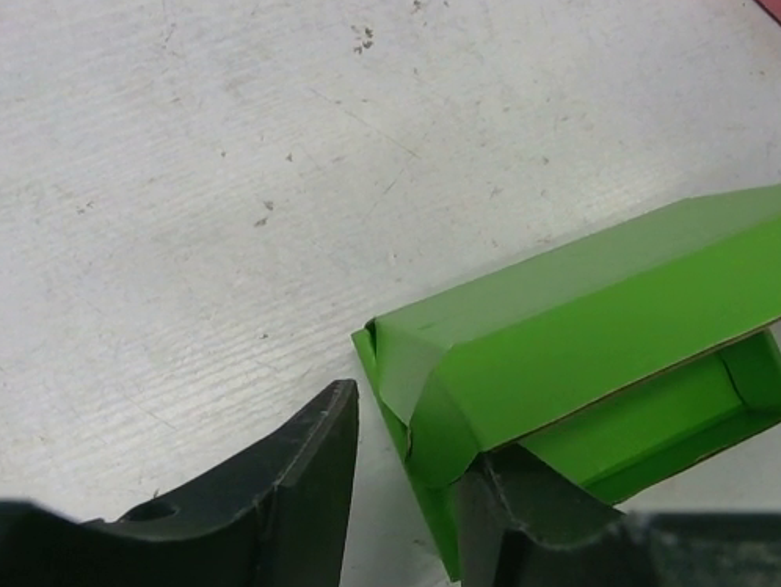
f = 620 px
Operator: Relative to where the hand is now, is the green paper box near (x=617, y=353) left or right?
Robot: right
